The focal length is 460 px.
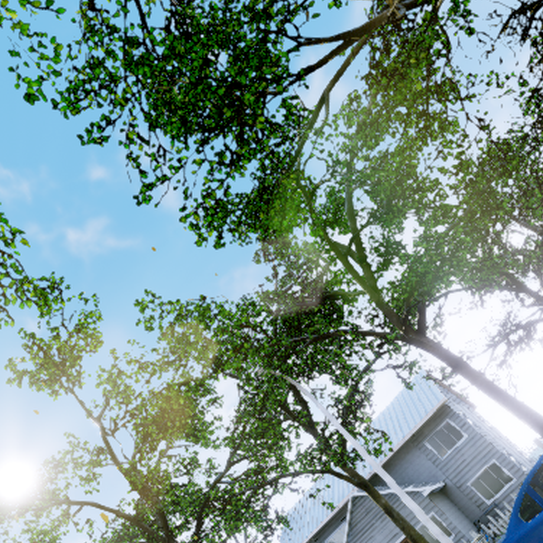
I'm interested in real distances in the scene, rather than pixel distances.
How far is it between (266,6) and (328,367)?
17.7 m

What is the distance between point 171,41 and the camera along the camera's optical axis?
19.7 ft

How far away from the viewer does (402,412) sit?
30181 mm

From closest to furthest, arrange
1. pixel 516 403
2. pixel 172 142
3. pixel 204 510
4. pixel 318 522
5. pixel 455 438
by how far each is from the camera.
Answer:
1. pixel 172 142
2. pixel 516 403
3. pixel 204 510
4. pixel 455 438
5. pixel 318 522

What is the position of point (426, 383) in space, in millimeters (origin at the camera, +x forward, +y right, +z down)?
(30330, 9820, 7397)

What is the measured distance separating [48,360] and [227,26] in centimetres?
1202

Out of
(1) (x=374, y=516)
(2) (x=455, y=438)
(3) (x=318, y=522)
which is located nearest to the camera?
(1) (x=374, y=516)

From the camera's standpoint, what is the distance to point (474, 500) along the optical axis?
24.9 metres

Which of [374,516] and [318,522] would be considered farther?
[318,522]

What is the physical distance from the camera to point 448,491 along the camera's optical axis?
2559 centimetres

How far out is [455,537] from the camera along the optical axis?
72.9 feet

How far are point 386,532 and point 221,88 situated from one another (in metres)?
24.7

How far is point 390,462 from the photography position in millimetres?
27513

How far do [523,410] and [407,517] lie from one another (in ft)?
41.8

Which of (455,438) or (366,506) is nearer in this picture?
(366,506)

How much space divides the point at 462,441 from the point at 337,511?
8.67 meters

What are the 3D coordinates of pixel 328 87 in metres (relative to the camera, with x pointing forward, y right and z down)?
(10.70, 1.15, -3.92)

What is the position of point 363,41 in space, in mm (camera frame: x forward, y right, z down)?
(10101, 1757, -4568)

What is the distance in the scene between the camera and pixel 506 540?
5.89 meters

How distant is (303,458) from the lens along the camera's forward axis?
59.8 feet

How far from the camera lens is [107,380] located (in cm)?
1524

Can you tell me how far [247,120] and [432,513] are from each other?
23093 millimetres

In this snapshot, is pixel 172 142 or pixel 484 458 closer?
pixel 172 142
